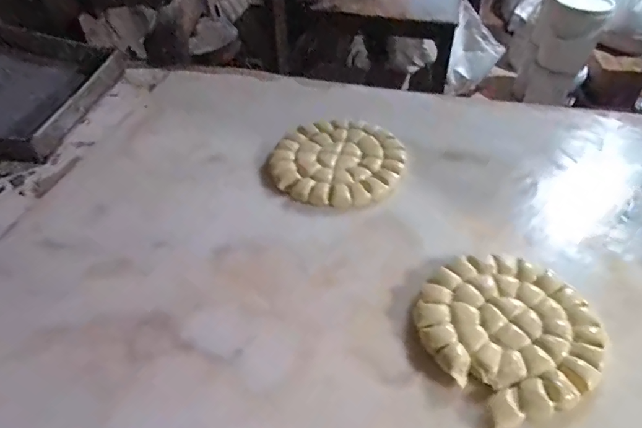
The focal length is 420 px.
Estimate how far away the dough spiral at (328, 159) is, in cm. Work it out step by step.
Opposite edges: (267, 162), (405, 167)
Real size ≈ 30.9 cm
Size in pixels = sqrt((405 - 267)^2 + (167 - 162)^2) = 138 px
Distance = focal length * real size / size in pixels = 420 * 30.9 / 138 = 94.0 cm
